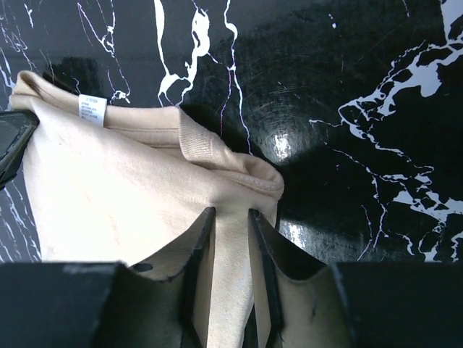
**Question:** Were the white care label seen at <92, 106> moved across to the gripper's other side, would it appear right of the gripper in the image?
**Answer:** yes

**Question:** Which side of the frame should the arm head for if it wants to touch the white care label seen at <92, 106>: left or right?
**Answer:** left

